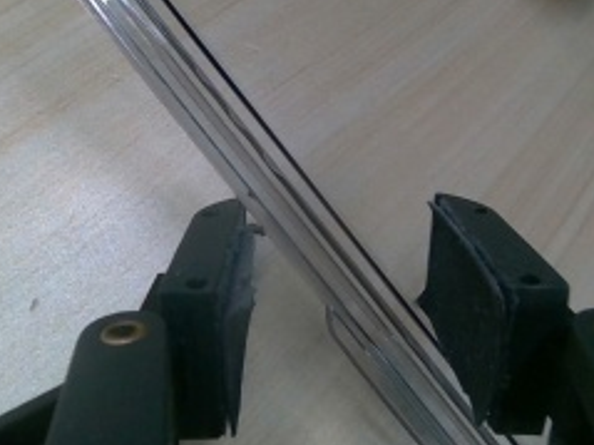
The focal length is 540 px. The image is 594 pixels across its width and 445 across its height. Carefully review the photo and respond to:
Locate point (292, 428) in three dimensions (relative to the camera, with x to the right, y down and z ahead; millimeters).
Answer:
(-1, 43, 114)

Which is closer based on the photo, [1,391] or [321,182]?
[1,391]

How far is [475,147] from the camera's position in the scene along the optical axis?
0.510 ft

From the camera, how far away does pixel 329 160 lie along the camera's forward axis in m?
0.138

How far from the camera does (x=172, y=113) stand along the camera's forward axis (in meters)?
0.120

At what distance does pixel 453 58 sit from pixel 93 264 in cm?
11.8

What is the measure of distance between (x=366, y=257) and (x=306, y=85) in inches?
1.89

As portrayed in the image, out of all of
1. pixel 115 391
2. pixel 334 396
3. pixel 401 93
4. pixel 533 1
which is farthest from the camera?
pixel 533 1

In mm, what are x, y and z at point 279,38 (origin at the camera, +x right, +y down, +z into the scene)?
(-5, -50, 144)

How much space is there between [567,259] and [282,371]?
89 mm

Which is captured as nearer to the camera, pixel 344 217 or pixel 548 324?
pixel 548 324

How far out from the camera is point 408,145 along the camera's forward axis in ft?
0.484

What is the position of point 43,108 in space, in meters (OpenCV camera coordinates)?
(-0.057, -0.026, 0.119)

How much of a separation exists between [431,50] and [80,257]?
0.375 ft

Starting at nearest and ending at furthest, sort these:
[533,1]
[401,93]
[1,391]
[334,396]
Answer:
[1,391]
[334,396]
[401,93]
[533,1]

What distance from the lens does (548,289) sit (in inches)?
2.79

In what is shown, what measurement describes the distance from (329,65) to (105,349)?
10.5 cm

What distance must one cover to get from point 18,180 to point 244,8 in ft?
0.240

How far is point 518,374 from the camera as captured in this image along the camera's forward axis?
0.075 metres

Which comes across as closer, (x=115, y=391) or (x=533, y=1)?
(x=115, y=391)

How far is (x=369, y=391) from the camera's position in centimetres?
11.2

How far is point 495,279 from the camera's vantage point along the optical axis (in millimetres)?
75

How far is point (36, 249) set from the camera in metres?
0.110
